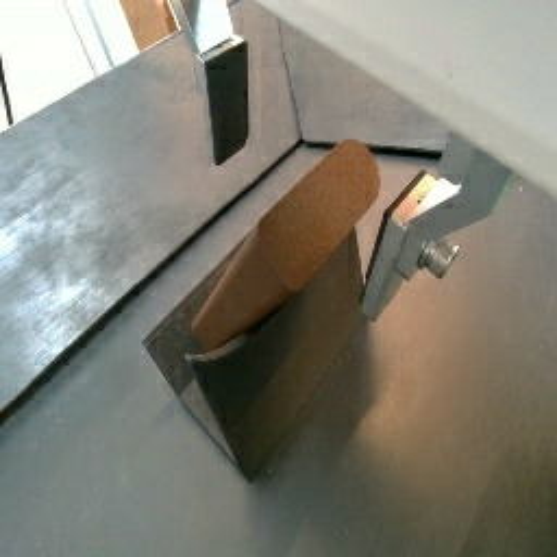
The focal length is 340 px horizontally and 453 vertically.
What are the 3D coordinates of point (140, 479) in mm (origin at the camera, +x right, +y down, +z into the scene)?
(-84, 95, 215)

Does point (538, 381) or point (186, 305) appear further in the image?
point (186, 305)

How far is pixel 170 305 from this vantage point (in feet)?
1.080

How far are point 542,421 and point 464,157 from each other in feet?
0.416

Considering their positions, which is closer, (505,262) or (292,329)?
(292,329)

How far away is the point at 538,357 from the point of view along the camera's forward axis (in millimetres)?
181

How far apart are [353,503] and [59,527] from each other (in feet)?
0.600

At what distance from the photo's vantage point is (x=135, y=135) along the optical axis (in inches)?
16.09

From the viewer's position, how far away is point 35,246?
1.122 feet

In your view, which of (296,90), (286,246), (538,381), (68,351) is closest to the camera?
(286,246)

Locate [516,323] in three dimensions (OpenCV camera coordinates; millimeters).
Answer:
(143, 19, 198)

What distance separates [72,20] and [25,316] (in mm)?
329

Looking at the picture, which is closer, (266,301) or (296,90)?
(266,301)

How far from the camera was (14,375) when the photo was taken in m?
0.306

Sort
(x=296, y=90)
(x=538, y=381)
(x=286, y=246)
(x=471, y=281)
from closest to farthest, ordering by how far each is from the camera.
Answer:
1. (x=286, y=246)
2. (x=538, y=381)
3. (x=471, y=281)
4. (x=296, y=90)

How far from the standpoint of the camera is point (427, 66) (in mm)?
63

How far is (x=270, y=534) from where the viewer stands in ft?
0.557

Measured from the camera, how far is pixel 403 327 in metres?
0.223

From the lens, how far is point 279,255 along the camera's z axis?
0.119 metres

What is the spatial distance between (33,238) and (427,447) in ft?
1.236

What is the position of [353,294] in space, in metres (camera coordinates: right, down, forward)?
(0.054, 0.007, 0.226)

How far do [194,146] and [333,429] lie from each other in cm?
32.9

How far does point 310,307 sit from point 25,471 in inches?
9.28
